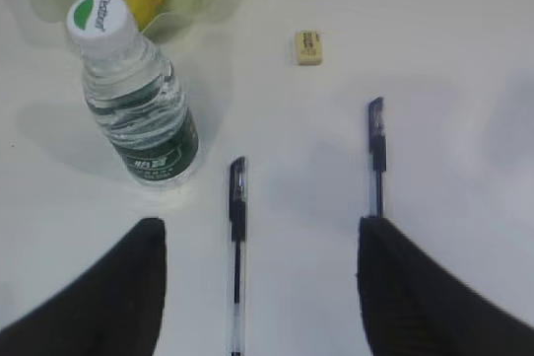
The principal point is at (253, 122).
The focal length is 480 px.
<question>Where would the small cream rectangular eraser be in the camera's coordinate system (x right, y up, z backward)? Give x, y, z in millimetres.</question>
<answer>(49, 70, -442)</answer>
